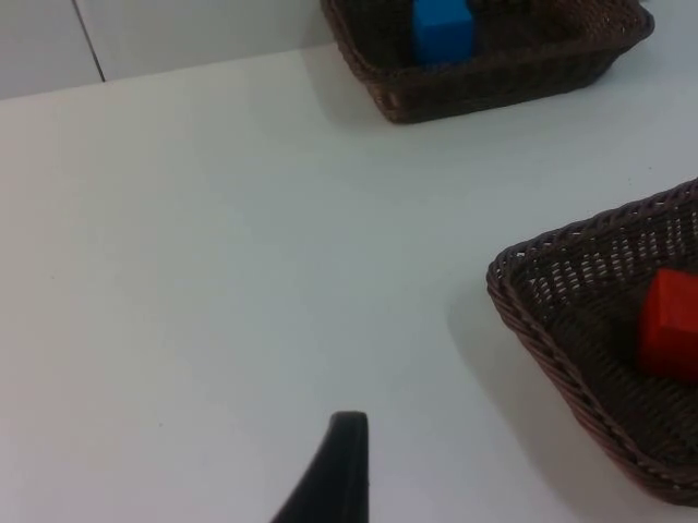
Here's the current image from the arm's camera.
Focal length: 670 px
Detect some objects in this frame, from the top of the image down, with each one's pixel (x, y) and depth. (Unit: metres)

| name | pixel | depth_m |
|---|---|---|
| blue cube | [443, 29] | 0.642 |
| brown wicker basket | [526, 50] | 0.611 |
| brown wicker basket | [573, 295] | 0.485 |
| red cube | [669, 326] | 0.409 |

